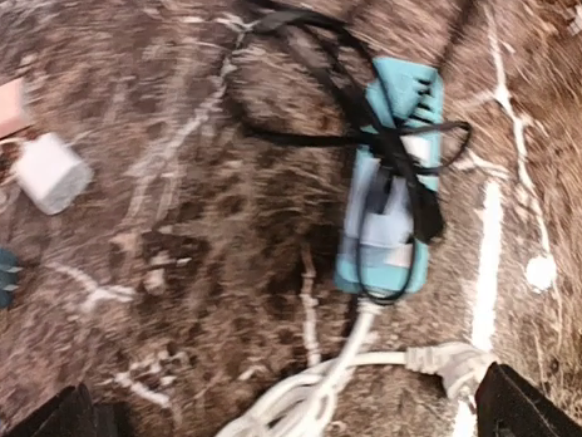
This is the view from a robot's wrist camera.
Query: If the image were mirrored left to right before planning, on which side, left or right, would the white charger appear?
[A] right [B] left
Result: A
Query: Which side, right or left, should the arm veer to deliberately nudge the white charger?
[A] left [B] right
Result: A
